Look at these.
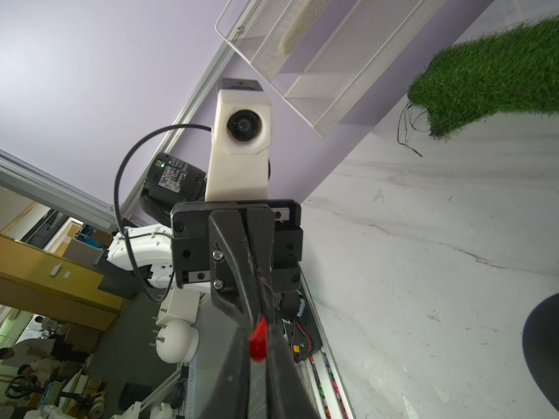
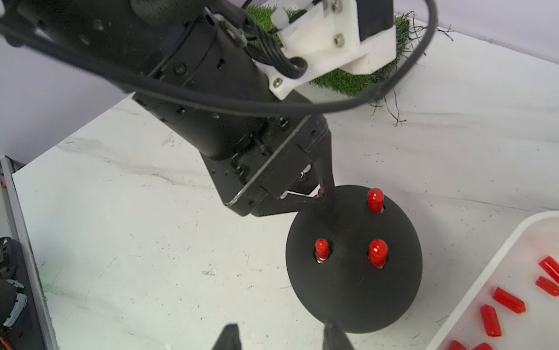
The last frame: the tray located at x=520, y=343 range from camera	0.272m.
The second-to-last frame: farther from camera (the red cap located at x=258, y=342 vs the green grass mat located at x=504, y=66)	The green grass mat.
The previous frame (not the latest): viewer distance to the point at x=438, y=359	0.340m.
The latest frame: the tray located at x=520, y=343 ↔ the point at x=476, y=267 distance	0.066m.
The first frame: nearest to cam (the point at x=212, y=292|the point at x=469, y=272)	The point at x=212, y=292.
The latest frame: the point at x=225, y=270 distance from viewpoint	0.365m.
